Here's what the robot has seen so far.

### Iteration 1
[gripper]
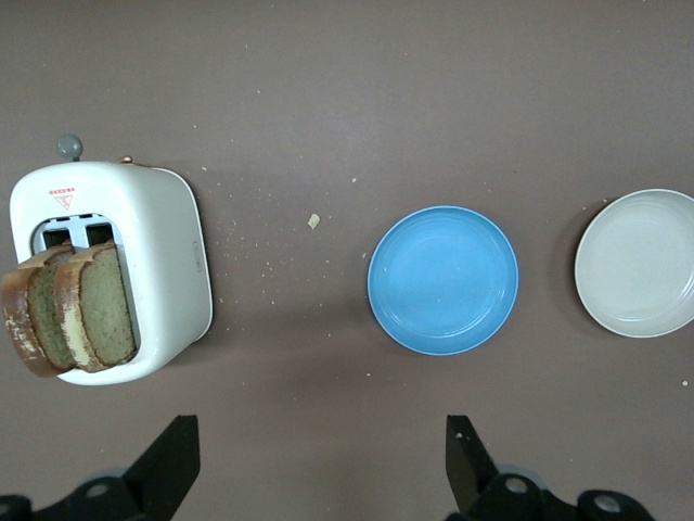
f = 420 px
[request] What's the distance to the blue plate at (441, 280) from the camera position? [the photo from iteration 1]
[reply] Approx. 568 mm.

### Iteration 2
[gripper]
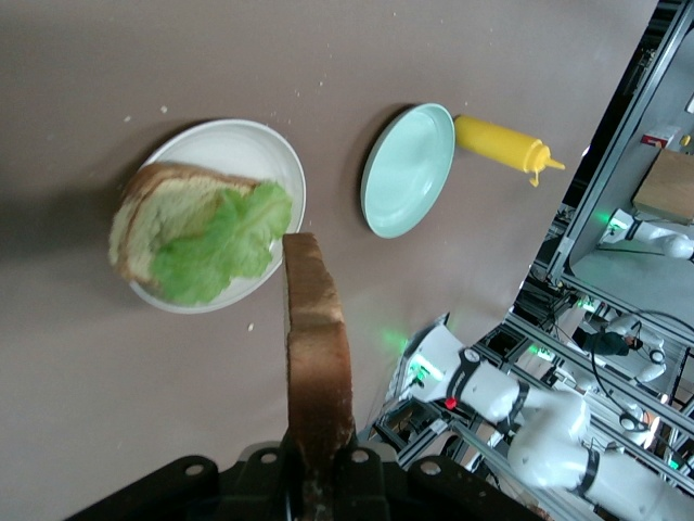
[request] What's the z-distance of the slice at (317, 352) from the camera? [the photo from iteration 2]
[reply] Approx. 115 mm.
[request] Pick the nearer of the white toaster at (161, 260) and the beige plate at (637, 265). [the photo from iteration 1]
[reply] The white toaster.
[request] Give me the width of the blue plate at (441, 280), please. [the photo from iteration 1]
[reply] Approx. 201 mm.
